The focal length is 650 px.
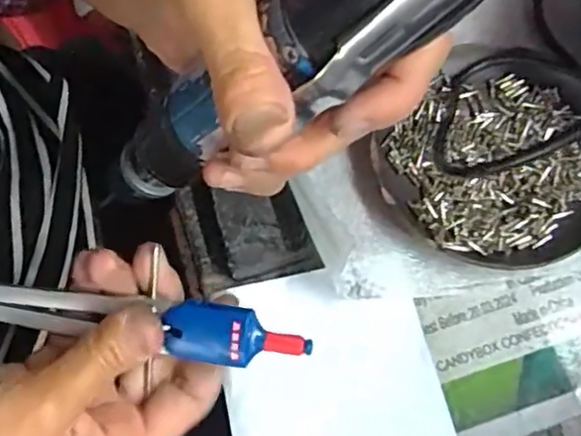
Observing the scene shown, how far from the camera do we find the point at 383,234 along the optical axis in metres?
0.315

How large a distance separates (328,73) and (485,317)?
0.176 m

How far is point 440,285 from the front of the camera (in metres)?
0.309

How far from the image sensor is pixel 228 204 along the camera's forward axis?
30.9cm

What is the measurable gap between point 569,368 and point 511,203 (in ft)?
0.259

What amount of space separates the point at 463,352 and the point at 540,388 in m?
0.036

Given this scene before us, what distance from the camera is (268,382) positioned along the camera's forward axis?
0.988ft

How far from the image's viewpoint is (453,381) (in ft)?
0.975

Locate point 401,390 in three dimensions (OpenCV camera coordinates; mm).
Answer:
(50, 78, 298)

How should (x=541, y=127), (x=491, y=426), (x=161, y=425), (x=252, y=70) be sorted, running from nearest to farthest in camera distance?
1. (x=252, y=70)
2. (x=161, y=425)
3. (x=491, y=426)
4. (x=541, y=127)

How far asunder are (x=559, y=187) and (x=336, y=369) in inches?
5.42

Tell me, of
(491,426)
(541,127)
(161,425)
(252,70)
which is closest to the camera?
(252,70)

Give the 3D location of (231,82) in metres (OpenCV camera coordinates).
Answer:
(-0.016, -0.038, 0.178)

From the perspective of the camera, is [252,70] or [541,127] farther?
[541,127]

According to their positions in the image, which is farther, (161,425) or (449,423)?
(449,423)

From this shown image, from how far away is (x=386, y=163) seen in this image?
0.317 meters

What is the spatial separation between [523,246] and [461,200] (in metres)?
0.035

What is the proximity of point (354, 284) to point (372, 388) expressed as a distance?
4.7 centimetres

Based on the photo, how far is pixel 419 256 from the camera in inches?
12.29

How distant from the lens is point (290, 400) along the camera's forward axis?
0.981 ft

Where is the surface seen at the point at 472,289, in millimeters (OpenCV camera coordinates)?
(86, 34, 309)

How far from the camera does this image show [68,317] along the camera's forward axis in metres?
0.267
